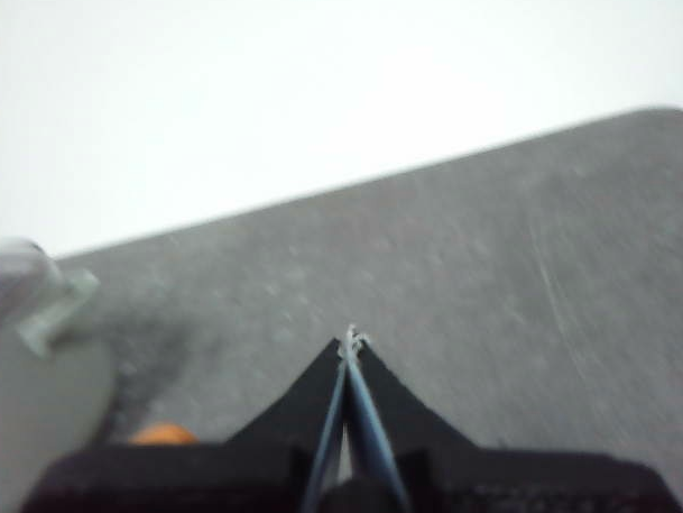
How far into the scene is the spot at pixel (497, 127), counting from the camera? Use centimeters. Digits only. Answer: 72.4
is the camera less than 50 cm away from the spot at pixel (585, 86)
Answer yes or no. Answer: No.
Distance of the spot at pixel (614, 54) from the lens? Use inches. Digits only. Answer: 26.4
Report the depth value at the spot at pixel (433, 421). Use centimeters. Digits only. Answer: 8.8
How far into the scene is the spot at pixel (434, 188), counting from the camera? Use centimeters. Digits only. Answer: 67.1
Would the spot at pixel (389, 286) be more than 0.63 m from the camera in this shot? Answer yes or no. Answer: No.
